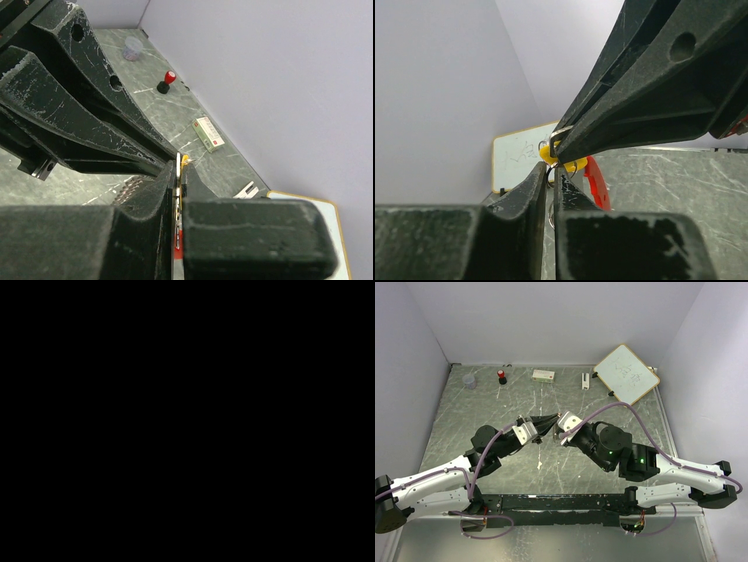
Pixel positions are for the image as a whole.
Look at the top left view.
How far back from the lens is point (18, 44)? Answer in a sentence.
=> The distance from the camera to point (18, 44) is 9.4 centimeters.
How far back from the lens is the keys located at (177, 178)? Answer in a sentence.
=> The distance from the camera to the keys located at (177, 178) is 11.2 centimeters.
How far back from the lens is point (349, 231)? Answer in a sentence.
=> The distance from the camera to point (349, 231) is 69.4 centimeters.
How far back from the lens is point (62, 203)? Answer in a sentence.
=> The distance from the camera to point (62, 203) is 44.6 centimeters.
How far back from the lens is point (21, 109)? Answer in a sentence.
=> The distance from the camera to point (21, 109) is 9.1 centimeters.
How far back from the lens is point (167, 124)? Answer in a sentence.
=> The distance from the camera to point (167, 124) is 70.5 centimeters.
